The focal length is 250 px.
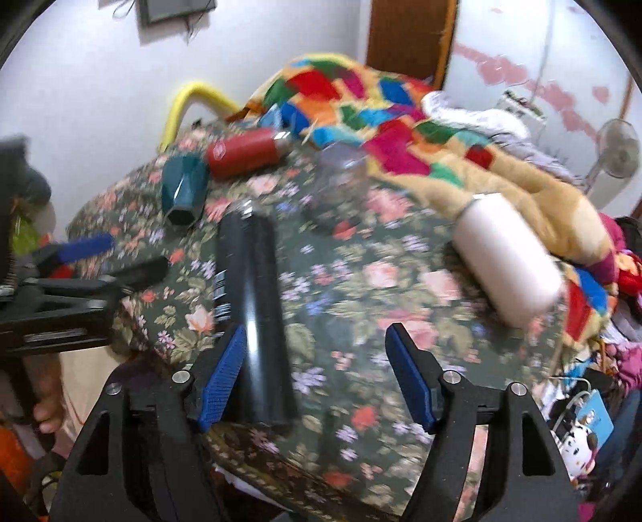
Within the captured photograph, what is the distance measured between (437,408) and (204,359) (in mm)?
86

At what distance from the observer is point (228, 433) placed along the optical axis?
0.939ft

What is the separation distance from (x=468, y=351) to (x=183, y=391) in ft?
0.807

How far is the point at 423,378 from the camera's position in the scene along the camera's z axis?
0.074 m

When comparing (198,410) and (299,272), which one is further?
(299,272)

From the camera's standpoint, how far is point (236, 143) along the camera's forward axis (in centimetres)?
31.8

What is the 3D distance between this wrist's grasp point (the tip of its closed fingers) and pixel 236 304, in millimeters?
75

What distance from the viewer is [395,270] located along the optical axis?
25.7 centimetres

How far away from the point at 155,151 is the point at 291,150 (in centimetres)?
113.4

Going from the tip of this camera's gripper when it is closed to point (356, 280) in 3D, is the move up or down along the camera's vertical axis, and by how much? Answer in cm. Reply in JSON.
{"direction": "up", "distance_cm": 2.1}

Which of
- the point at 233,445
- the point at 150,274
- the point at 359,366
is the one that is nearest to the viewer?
the point at 150,274

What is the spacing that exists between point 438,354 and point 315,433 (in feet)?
0.442

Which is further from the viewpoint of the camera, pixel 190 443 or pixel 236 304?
pixel 236 304

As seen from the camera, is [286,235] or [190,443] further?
[286,235]

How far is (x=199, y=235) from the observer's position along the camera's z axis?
29.4 cm

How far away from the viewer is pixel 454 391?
0.063 metres

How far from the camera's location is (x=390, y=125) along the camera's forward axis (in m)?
0.567

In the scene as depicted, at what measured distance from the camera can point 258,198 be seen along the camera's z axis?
0.327 metres

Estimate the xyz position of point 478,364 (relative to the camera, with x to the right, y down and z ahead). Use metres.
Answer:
(0.166, 0.099, 0.196)

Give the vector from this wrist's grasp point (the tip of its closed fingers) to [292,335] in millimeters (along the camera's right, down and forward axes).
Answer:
(-20, 28, 94)

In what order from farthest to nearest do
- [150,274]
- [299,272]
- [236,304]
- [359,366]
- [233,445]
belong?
[233,445] → [299,272] → [359,366] → [236,304] → [150,274]

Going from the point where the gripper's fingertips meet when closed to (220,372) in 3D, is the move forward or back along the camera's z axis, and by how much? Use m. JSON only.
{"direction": "back", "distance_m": 0.049}

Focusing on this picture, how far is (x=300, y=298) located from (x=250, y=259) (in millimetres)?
70

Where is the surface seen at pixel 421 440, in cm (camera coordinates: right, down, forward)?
(9.6, 15.4, 16.4)

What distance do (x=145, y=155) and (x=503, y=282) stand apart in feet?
4.773

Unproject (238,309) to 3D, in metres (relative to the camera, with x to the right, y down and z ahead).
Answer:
(-0.054, 0.032, 0.174)

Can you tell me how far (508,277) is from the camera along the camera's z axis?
7.24 inches
